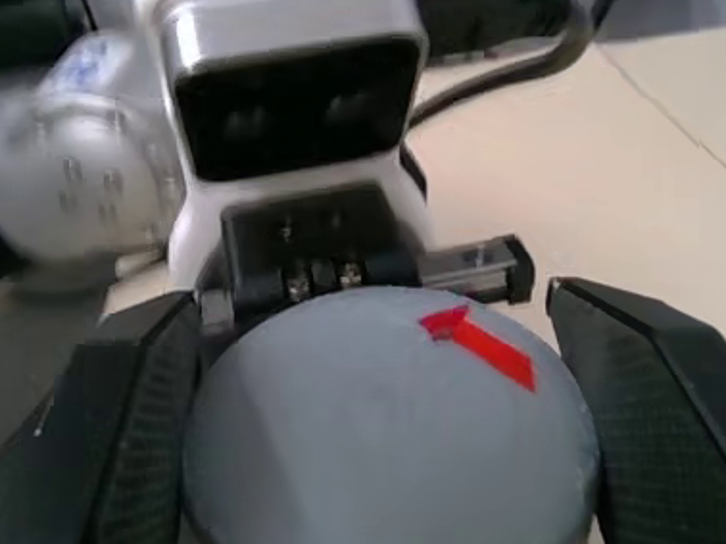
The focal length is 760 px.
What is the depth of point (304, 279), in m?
0.148
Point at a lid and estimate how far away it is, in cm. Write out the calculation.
Location: (387, 427)
Edges: (185, 476), (594, 476)
Span in the image = 594 - 185 = 409 px
True span ≈ 4.4 cm
Distance = focal length × true span / span in the image = 760 × 4.4 / 409 = 8.2 cm
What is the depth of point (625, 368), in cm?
8.1
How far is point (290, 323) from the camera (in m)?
0.098
